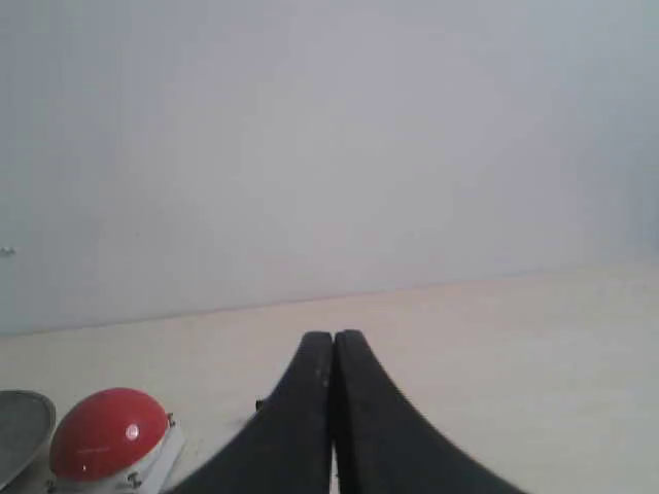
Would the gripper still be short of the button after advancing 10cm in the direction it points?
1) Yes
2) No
1) Yes

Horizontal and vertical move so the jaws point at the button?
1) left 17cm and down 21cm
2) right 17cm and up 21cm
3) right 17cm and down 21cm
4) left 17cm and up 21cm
1) left 17cm and down 21cm

